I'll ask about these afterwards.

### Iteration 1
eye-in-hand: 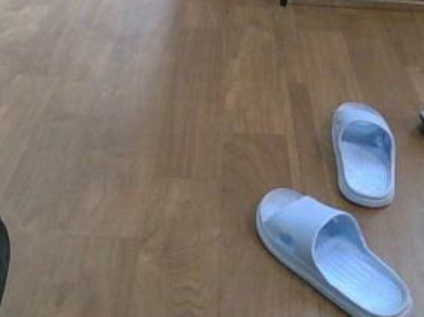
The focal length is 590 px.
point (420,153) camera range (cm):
95.6

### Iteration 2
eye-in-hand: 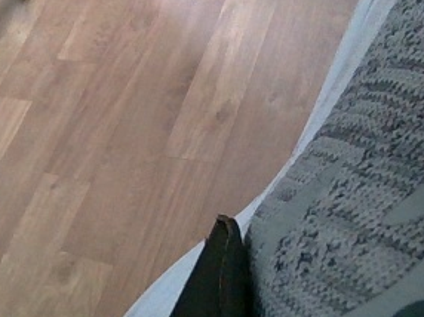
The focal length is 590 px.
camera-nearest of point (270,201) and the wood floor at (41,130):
point (270,201)
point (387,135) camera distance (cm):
8.6
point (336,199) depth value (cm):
8.5
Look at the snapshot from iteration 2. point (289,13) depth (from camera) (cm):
96.7

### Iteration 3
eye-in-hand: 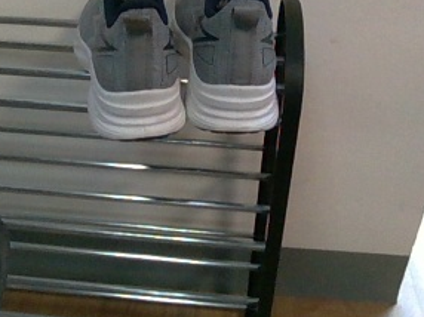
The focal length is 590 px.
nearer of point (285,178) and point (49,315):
point (285,178)
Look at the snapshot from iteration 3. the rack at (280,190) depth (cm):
56.7
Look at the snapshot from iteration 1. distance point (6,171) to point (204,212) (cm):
31.1
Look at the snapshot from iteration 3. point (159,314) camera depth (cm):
99.5
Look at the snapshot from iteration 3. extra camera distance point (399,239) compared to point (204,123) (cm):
31.0
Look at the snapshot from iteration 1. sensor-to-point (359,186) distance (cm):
87.3
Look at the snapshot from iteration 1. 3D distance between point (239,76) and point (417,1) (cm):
60.2
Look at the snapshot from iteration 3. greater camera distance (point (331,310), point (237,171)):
point (331,310)
